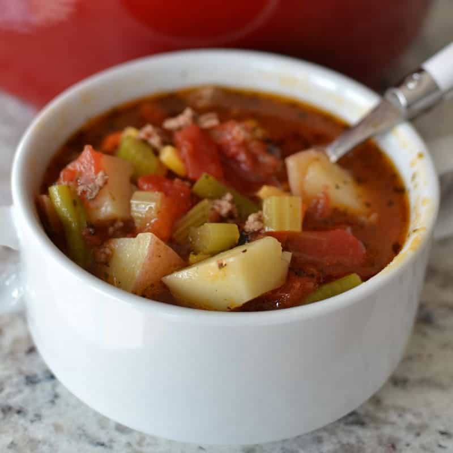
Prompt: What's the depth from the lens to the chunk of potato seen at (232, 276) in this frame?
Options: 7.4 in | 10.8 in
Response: 10.8 in

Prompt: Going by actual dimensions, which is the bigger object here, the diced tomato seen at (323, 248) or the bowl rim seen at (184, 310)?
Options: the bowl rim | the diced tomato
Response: the bowl rim

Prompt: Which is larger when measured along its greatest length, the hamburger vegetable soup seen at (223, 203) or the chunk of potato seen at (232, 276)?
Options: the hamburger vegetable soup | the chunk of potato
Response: the hamburger vegetable soup

